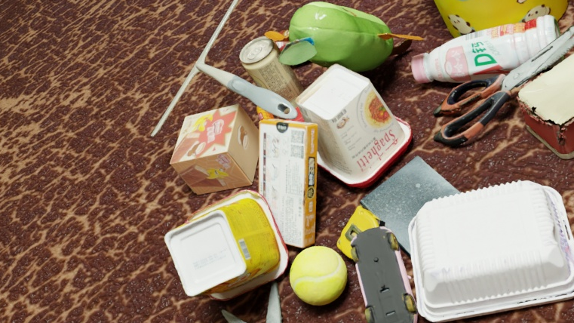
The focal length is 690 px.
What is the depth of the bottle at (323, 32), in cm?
110.4
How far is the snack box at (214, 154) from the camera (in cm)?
99.7
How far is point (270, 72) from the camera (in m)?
1.001
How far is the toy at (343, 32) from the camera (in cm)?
95.1
